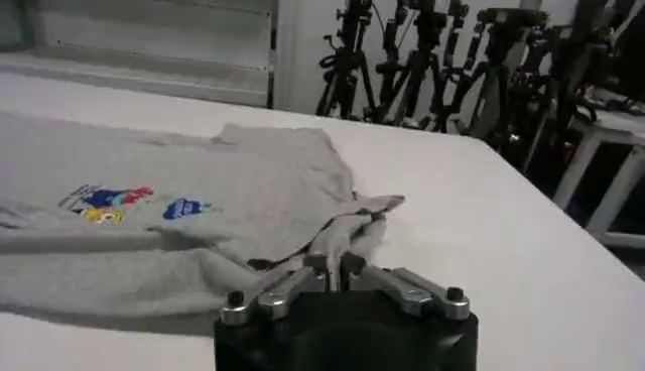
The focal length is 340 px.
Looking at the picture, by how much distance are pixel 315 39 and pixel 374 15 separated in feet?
0.927

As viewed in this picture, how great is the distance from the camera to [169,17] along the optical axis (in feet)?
4.163

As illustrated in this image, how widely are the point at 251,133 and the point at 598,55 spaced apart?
133.7cm

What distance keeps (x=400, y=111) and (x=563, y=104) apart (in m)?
0.570

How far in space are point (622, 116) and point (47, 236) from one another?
181.1 centimetres

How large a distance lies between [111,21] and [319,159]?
4.177 feet

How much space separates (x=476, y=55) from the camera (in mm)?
1476

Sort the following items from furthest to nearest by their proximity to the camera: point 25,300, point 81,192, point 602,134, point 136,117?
point 602,134, point 136,117, point 81,192, point 25,300

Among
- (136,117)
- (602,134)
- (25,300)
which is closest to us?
(25,300)

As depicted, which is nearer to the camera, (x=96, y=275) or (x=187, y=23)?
(x=96, y=275)

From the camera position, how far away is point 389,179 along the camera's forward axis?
48.5cm

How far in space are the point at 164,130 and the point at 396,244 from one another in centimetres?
40.7

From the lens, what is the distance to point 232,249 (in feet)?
0.908

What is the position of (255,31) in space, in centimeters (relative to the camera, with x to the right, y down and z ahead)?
(-27.9, -62.7, 130.2)

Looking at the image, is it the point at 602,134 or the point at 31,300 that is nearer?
the point at 31,300

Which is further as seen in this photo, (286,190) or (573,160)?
(573,160)

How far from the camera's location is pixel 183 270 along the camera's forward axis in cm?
25.5

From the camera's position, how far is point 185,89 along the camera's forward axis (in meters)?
1.027

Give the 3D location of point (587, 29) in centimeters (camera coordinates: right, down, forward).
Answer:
(89.2, -55.5, 113.1)

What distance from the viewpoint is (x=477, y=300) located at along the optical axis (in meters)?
0.290

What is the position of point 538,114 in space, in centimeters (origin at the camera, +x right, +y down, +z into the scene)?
(81.1, -29.6, 126.5)

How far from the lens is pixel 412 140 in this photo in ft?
2.141

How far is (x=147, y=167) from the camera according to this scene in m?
0.414
